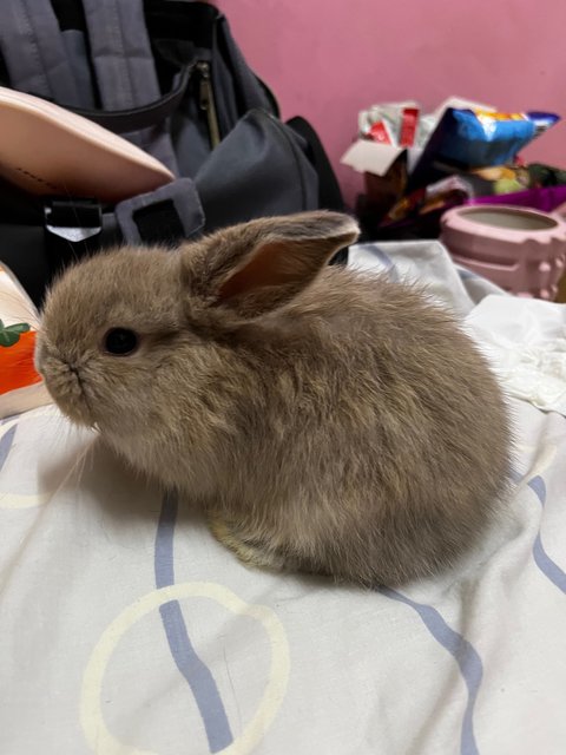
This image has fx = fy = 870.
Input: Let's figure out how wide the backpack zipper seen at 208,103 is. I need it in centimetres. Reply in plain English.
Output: The backpack zipper seen at 208,103 has a width of 0.9 centimeters.
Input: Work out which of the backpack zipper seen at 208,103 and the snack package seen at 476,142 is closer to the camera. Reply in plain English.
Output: Comparing the backpack zipper seen at 208,103 and the snack package seen at 476,142, the smaller distance from the camera belongs to the backpack zipper.
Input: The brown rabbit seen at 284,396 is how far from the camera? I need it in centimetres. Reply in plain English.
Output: The distance between the lens and the brown rabbit seen at 284,396 is 33.2 centimeters.
